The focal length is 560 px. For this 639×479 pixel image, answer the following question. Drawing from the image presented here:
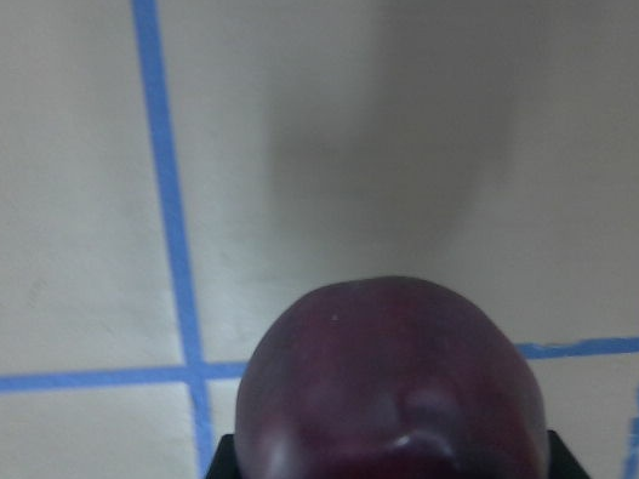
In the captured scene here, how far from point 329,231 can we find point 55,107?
0.424 feet

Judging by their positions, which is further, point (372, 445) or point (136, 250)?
point (136, 250)

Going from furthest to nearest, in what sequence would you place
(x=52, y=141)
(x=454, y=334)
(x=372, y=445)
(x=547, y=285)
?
(x=547, y=285) → (x=52, y=141) → (x=454, y=334) → (x=372, y=445)

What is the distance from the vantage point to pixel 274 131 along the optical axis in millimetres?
250

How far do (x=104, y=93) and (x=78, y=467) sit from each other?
196mm

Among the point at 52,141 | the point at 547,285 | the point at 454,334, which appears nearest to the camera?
the point at 454,334

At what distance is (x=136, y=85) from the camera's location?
0.242 metres

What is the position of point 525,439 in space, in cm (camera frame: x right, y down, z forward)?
(4.5, 4.4, 12.1)

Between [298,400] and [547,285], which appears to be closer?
[298,400]

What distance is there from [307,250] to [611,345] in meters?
0.169

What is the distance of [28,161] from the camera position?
0.251 meters

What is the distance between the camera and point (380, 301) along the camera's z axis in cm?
14.1

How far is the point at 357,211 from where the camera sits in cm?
26.3

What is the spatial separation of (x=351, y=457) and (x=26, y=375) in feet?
0.757

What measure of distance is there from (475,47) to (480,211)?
7.3 cm

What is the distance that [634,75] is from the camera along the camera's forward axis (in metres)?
0.246

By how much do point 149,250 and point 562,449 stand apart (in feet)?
0.643

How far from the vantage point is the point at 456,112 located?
0.249 m

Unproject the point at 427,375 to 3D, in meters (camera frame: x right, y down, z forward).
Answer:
(0.023, 0.029, 0.119)

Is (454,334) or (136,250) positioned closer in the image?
(454,334)

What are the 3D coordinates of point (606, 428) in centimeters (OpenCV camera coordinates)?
(16.1, 10.6, 30.5)

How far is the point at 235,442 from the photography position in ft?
0.446

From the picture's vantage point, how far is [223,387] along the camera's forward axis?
290 mm
